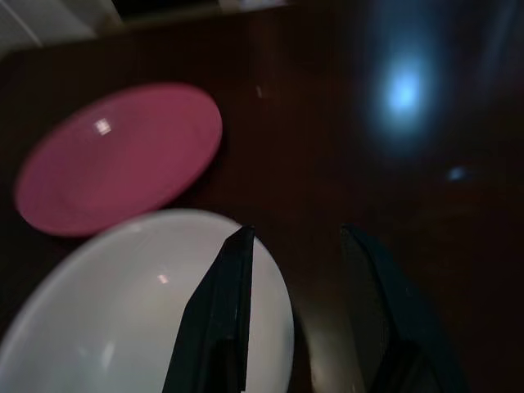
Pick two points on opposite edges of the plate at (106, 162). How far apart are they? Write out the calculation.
True size ≈ 19.9 cm
Endpoints: (15, 202), (219, 115)
Size in the image = √((219 - 15)² + (202 - 115)²) = 222 px
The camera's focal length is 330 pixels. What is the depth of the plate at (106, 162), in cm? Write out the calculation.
Depth = focal length × true size / size in the image = 330 × 19.9 / 222 = 29.6 cm
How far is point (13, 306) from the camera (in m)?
0.246
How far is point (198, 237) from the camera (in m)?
0.205
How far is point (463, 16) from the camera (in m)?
0.363
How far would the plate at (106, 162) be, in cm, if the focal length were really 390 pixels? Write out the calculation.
Depth = focal length × true size / size in the image = 390 × 19.9 / 222 = 35.0 cm
